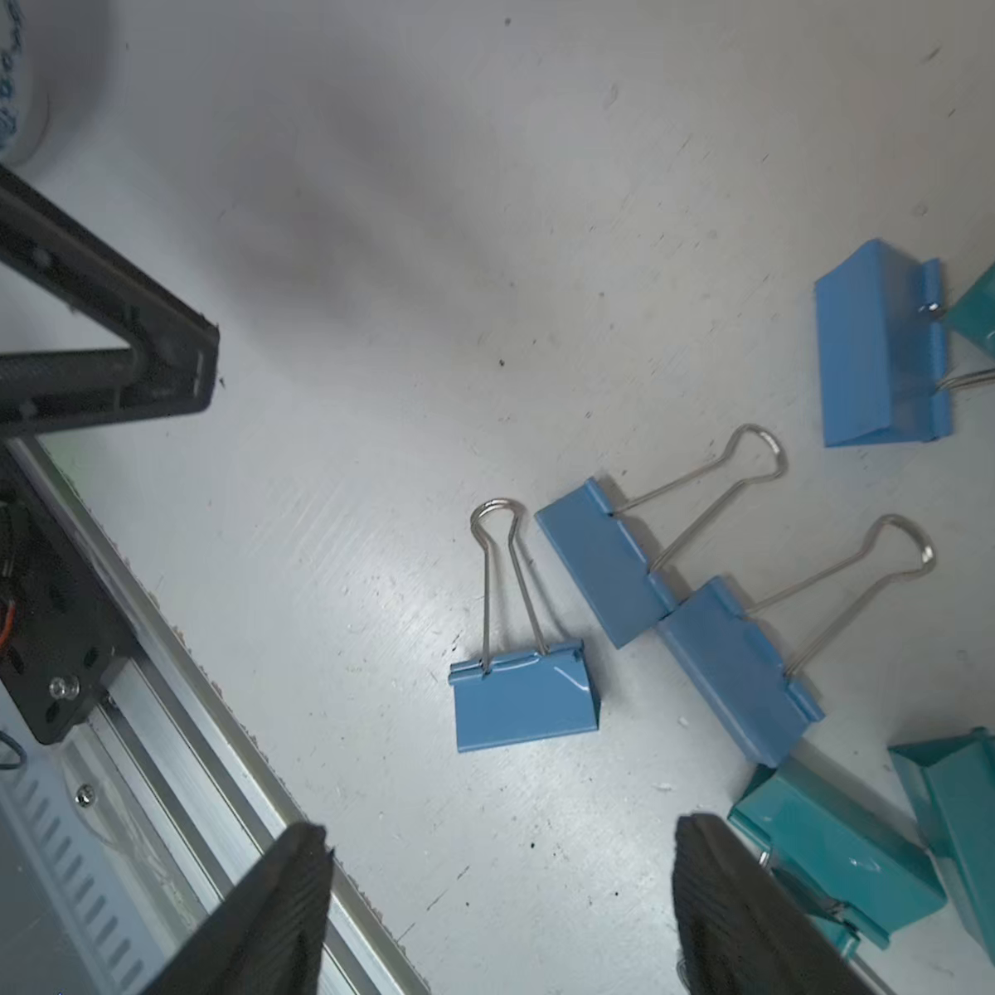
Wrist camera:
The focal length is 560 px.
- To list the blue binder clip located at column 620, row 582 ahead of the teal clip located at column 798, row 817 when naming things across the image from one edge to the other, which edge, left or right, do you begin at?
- Left.
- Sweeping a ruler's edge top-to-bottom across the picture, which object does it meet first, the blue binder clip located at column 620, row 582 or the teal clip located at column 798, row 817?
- The blue binder clip.
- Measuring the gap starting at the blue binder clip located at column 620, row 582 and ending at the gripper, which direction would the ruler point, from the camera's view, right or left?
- Left.
